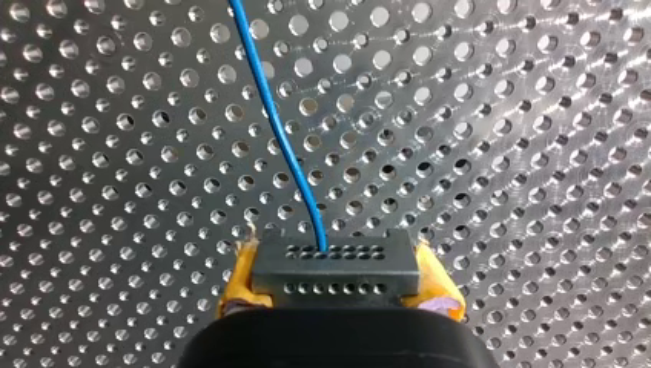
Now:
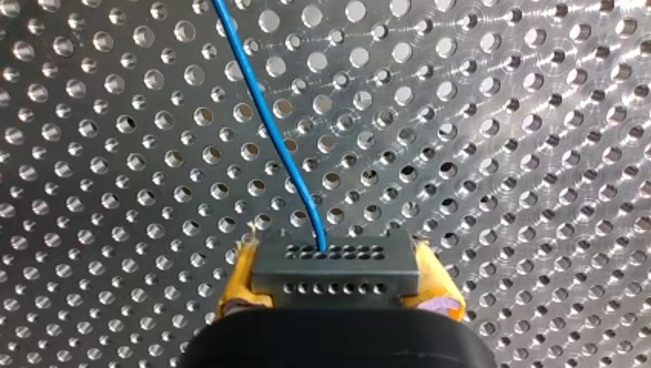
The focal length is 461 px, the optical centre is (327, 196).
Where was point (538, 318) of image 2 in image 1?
[543, 307]
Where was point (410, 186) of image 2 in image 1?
[426, 181]
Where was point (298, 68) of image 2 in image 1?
[324, 68]
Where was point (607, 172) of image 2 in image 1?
[612, 170]
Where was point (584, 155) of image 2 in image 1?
[591, 154]
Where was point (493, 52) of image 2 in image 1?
[508, 57]
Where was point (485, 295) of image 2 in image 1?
[494, 285]
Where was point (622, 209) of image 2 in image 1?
[626, 205]
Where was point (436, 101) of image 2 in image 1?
[453, 102]
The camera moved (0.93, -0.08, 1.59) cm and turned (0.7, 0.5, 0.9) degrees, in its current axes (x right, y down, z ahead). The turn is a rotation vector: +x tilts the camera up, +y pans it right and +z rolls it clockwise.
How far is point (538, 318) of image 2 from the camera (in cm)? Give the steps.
Match in image 1: (543, 307)
Lens distortion: small
Corrected for the turn = (543, 307) rotated by (-0.7, -0.5, -0.9) degrees = (541, 309)
Parallax in y = 309 - 318 = -9 px, too small to triangulate
Depth by eye ≈ 26.9 cm
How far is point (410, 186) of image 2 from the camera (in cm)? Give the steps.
Match in image 1: (426, 181)
Lens distortion: small
Corrected for the turn = (426, 181) rotated by (-0.7, -0.5, -0.9) degrees = (422, 185)
Parallax in x = 422 - 410 = 12 px
Pixels from centre = 422 - 327 = 95 px
Depth = (focal length × move right - pixels from centre × move ahead) / parallax = (461 × 0.93 - 95 × 1.59) / 12 = (428.73 - 151.05) / 12 = 277.68 / 12 = 23.1 cm
